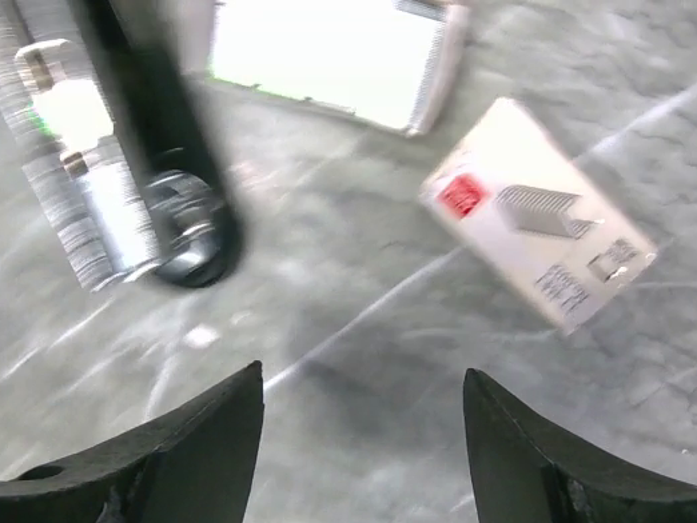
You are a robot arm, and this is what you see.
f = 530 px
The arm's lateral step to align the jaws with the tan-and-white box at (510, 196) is 1.5 inches to the right.
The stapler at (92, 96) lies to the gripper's left.
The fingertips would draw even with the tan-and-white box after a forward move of 0.9 inches.
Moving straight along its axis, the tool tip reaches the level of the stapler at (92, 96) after 1.4 inches.
